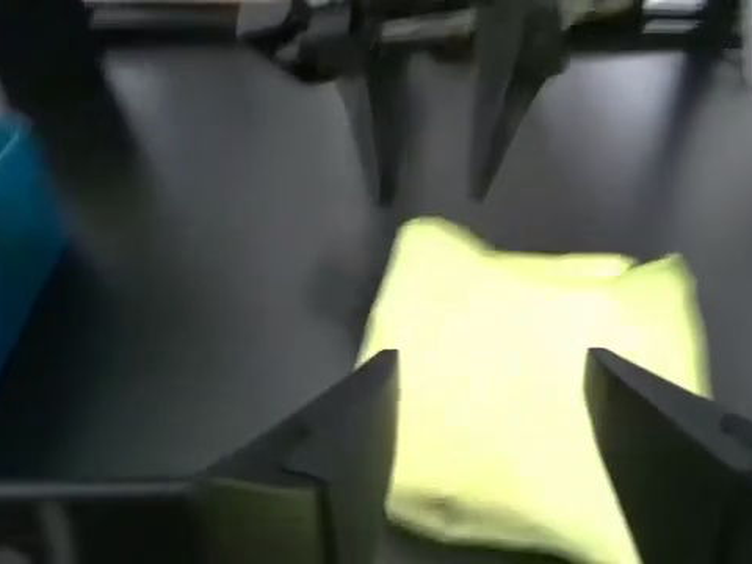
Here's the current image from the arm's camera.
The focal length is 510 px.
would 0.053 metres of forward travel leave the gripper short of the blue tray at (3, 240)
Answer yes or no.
yes
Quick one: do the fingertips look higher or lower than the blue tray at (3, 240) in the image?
lower
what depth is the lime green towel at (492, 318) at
0.263 metres
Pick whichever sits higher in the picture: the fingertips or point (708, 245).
point (708, 245)
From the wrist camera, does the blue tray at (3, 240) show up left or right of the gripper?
left
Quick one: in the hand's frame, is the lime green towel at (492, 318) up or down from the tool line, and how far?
0.050 metres down
